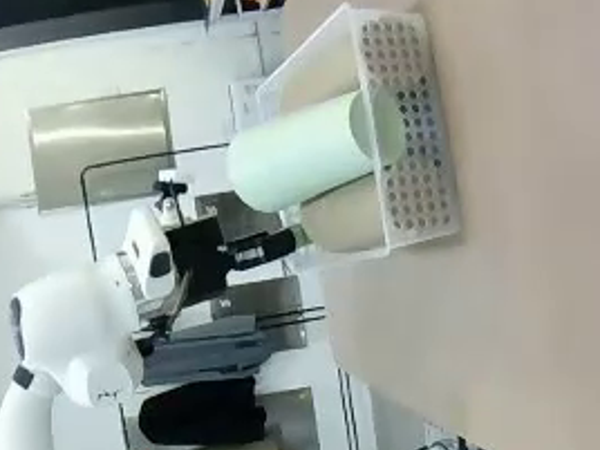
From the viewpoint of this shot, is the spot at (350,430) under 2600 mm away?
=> no
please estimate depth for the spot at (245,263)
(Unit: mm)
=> The spot at (245,263) appears at a camera distance of 848 mm.
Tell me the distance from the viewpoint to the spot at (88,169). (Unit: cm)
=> Measured from the camera, the spot at (88,169) is 423.1 cm away.
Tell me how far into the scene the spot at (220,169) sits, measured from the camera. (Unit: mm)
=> From the viewpoint of this photo, the spot at (220,169) is 4352 mm away.
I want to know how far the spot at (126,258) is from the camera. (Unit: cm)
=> Measured from the camera, the spot at (126,258) is 81.9 cm away.
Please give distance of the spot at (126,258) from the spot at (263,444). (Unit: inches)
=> The spot at (126,258) and the spot at (263,444) are 138.6 in apart.
